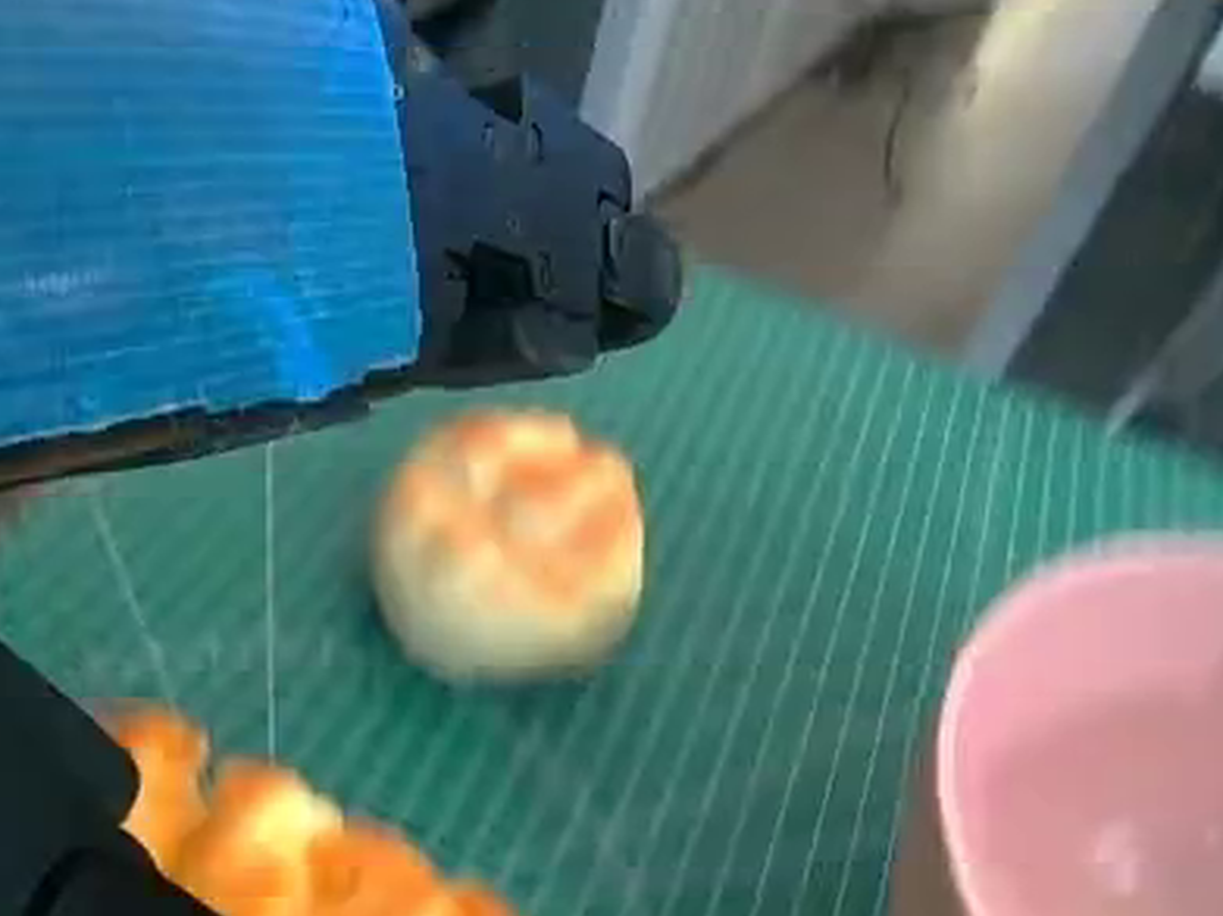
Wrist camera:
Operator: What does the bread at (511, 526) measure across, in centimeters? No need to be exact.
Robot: 7 centimeters
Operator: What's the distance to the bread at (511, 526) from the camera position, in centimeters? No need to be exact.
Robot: 31 centimeters
